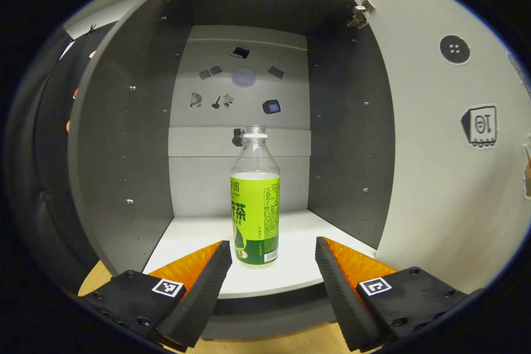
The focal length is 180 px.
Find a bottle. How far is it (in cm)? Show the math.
Location: (254, 172)
Endpoints: (231, 195), (279, 195)
Size in pixels = 279 - 231 = 48 px
Actual size ≈ 5.7 cm
Distance from the camera = focal length × actual size / size in pixels = 180 × 5.7 / 48 = 21.4 cm
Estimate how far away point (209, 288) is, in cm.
7.8
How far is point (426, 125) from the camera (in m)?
0.149
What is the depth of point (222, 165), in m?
0.415
